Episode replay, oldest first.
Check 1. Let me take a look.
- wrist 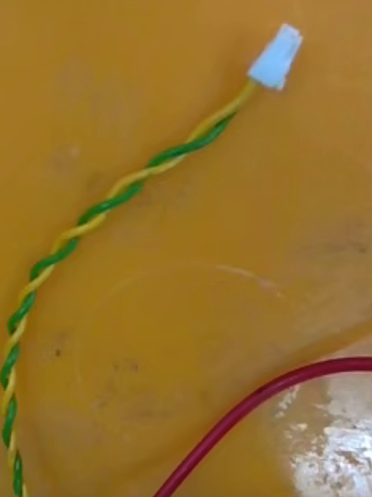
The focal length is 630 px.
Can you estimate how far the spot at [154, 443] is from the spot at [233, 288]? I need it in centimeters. About 2.8 cm
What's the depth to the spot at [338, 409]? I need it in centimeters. About 9.5 cm
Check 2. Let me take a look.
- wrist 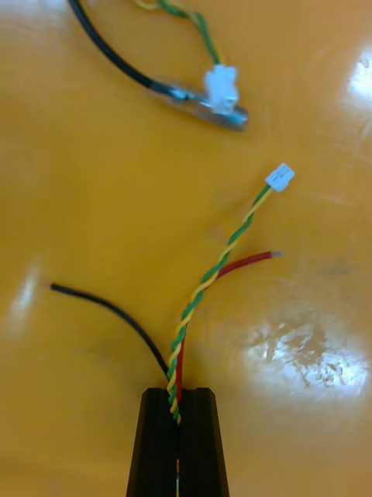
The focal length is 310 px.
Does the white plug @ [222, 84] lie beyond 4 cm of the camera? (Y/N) Y
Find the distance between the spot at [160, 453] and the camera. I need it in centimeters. About 7.9 cm
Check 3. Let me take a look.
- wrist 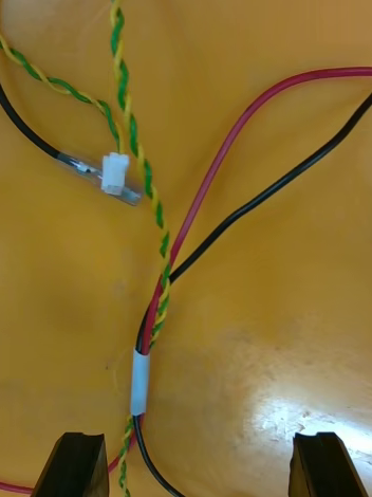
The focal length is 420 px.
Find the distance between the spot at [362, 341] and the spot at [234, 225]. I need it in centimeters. About 5.2 cm
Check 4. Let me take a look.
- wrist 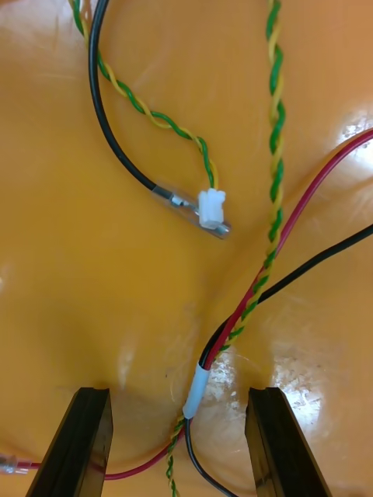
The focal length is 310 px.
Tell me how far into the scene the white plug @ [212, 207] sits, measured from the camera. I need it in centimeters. About 7.1 cm
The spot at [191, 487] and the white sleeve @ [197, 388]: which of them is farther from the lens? The spot at [191, 487]
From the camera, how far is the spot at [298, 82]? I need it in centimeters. About 7.1 cm
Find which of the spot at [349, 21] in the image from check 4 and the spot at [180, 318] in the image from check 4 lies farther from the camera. The spot at [180, 318] in the image from check 4
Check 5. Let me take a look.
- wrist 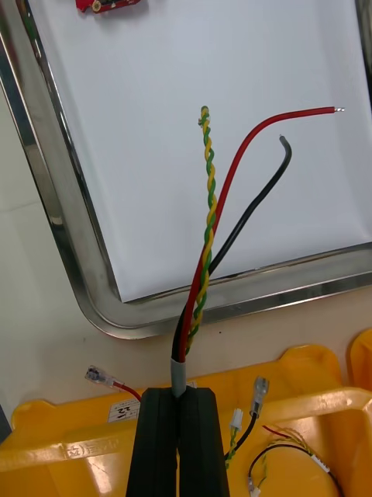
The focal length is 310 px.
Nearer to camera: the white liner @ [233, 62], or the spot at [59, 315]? The white liner @ [233, 62]
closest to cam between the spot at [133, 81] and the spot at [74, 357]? The spot at [133, 81]
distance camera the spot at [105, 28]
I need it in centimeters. About 21.0 cm
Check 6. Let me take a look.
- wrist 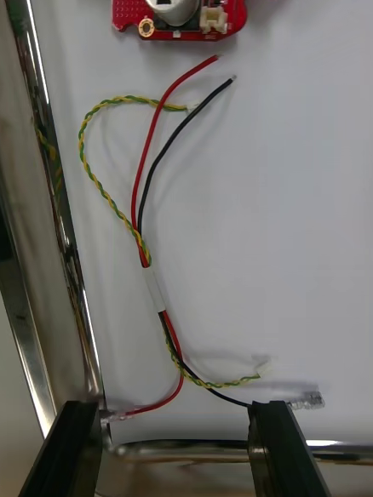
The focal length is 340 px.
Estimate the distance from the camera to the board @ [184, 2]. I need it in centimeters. About 10.6 cm
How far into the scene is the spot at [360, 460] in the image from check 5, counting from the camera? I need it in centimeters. About 21.6 cm
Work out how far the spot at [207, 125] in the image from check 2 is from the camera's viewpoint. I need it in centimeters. About 7.2 cm
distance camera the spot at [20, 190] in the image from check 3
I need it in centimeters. About 10.8 cm
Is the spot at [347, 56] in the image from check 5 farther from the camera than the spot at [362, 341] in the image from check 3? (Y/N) Y
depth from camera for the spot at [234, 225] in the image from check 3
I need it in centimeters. About 10.8 cm
